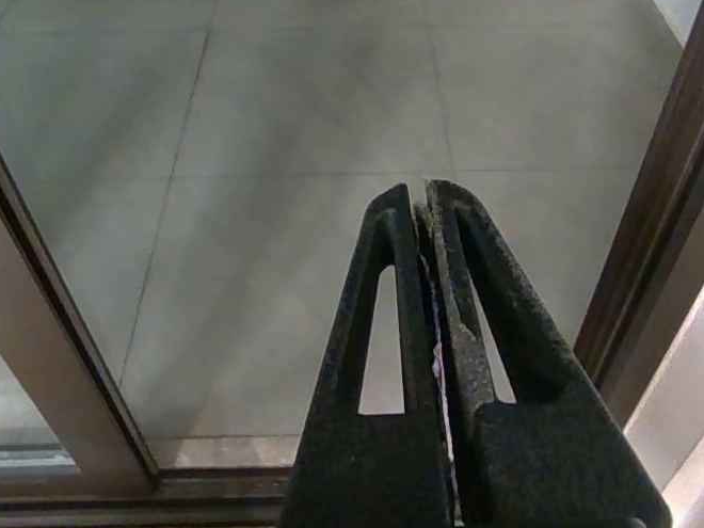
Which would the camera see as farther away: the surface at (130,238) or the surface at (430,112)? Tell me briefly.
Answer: The surface at (430,112) lies farther out.
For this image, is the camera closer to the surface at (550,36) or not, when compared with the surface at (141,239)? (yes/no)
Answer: No
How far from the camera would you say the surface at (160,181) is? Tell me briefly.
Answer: About 140 cm.
